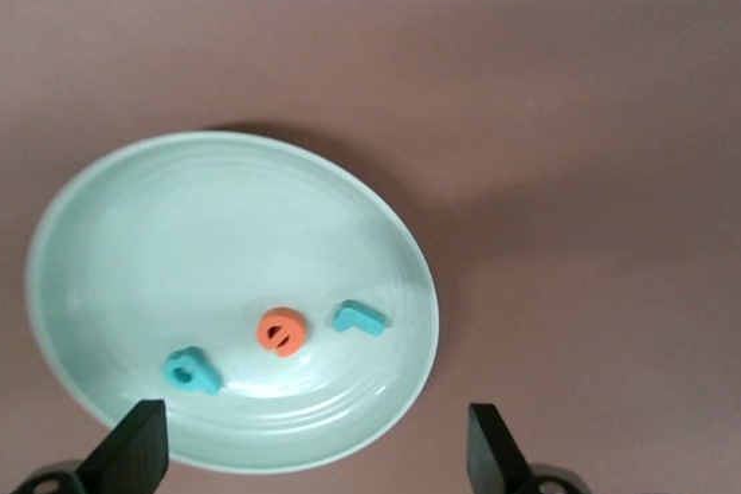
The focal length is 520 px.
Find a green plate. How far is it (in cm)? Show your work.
Location: (234, 171)
Edge pixels: (48, 207), (418, 395)
Apparent size = √((418 − 48)² + (395 − 207)²) = 415 px
Actual size ≈ 19.6 cm
Depth = focal length × actual size / apparent size = 520 × 19.6 / 415 = 24.6 cm
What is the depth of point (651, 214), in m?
0.248
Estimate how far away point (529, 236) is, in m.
0.255
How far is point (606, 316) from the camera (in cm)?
27.3
